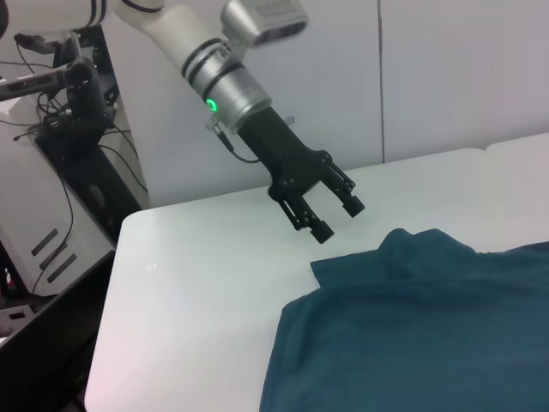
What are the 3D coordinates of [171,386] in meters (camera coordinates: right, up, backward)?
(-0.103, -0.170, -0.498)

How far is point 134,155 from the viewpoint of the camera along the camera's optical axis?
5.881 feet

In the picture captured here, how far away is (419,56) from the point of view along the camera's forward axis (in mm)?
778

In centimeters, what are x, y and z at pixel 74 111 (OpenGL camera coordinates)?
(-56.7, 26.5, -144.3)

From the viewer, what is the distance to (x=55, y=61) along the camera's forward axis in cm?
174.1

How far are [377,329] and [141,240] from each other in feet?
1.248

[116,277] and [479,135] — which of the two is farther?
[479,135]

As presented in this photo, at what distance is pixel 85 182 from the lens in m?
1.729

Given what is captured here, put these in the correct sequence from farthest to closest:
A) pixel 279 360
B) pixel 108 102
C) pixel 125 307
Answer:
1. pixel 108 102
2. pixel 125 307
3. pixel 279 360

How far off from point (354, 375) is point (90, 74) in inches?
46.95

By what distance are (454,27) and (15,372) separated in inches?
29.23

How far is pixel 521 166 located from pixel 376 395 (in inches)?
18.96

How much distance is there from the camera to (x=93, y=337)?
74.1cm

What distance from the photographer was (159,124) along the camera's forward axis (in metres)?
0.793

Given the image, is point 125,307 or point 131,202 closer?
point 125,307

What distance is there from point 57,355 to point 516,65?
0.784 m

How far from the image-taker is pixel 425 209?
711 millimetres

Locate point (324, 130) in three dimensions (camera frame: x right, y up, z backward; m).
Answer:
(0.071, 0.121, -0.820)

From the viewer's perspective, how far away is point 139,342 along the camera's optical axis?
0.559 meters

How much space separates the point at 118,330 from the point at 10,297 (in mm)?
1487

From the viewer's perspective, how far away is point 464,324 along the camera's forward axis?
1.672 ft

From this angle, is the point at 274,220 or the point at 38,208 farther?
the point at 38,208

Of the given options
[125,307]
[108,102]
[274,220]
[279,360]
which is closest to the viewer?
[279,360]
